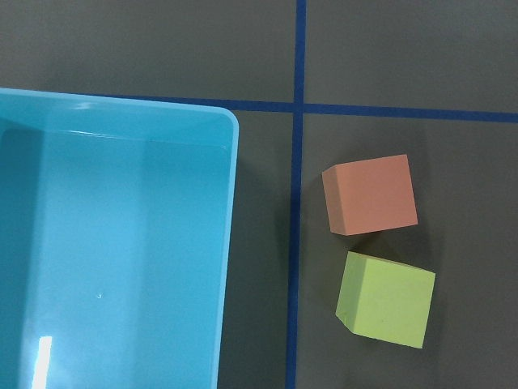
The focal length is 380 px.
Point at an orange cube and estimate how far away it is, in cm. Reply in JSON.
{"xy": [369, 194], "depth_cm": 31.9}
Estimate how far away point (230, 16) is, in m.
0.379
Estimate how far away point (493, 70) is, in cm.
38.8
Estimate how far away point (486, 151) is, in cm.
38.4
